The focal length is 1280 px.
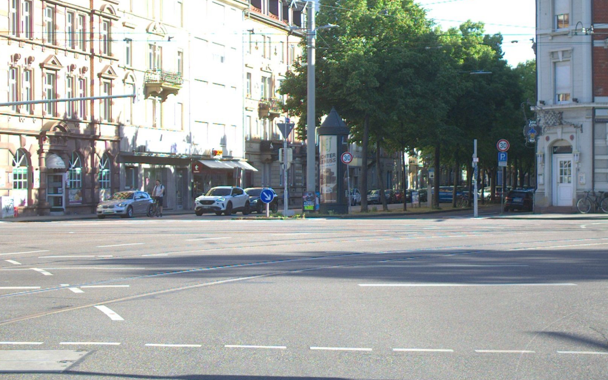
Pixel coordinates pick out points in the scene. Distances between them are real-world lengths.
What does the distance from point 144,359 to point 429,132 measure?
7037 centimetres

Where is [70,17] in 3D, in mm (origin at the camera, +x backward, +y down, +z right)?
(-69970, -9305, -12713)

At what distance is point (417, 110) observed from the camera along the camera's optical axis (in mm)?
68787

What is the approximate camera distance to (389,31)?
7088 centimetres

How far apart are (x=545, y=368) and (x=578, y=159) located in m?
49.8

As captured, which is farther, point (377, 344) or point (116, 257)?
point (116, 257)

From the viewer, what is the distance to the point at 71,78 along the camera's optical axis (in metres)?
69.9

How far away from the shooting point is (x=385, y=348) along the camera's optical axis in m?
11.0

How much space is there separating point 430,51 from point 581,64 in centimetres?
1234

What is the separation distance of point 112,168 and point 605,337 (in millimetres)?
64287

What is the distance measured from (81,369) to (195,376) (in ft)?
2.76

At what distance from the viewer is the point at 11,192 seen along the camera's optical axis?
63.5 metres

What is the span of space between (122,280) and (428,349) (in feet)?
23.9

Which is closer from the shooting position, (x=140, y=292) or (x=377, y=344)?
(x=377, y=344)

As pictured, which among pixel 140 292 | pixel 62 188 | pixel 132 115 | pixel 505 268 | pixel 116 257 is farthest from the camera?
pixel 132 115

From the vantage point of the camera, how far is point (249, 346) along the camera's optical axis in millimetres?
10879

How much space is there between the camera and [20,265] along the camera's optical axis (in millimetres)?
20629

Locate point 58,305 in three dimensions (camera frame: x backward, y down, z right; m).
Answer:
(-14.23, 1.27, -2.72)

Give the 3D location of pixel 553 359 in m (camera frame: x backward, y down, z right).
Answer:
(-10.53, 1.38, 2.05)

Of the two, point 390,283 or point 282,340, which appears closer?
point 282,340

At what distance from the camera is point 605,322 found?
42.9 ft

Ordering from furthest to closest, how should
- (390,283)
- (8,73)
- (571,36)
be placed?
(8,73), (571,36), (390,283)

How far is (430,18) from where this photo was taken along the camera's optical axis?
69.5 m
